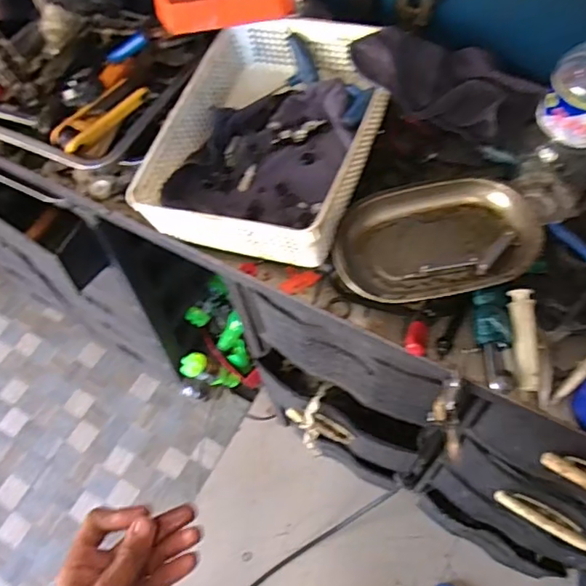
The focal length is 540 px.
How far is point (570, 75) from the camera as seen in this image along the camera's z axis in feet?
1.640

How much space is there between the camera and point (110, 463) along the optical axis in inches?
55.67

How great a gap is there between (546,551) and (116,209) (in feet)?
3.231

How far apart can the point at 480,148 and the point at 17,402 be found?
1.381 metres

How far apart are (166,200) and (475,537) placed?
94.5cm

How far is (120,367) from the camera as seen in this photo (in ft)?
4.933

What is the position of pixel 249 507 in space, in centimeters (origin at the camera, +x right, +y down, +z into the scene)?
(-10.9, 53.4, 134.8)

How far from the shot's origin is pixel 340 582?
125.3cm

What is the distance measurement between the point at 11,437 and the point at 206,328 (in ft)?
2.042

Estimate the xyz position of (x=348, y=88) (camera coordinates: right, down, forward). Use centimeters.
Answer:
(7.5, -27.6, 73.3)

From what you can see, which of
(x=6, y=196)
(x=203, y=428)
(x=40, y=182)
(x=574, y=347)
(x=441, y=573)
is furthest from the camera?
(x=203, y=428)

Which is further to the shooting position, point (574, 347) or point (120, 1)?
point (120, 1)

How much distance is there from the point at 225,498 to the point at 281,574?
0.724ft

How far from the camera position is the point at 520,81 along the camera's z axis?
0.707 metres

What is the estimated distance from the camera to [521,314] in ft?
1.899

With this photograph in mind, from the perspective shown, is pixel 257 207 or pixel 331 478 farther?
pixel 331 478

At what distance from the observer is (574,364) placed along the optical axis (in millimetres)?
574

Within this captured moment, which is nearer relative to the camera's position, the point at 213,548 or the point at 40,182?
the point at 40,182

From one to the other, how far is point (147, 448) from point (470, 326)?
107.4 centimetres

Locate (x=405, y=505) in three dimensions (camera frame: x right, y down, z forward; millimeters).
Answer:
(268, 508, 1295)

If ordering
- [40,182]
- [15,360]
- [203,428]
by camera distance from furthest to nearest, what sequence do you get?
[15,360] > [203,428] > [40,182]

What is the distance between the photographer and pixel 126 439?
56.80 inches

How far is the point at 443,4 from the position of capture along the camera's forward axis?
2.282 ft
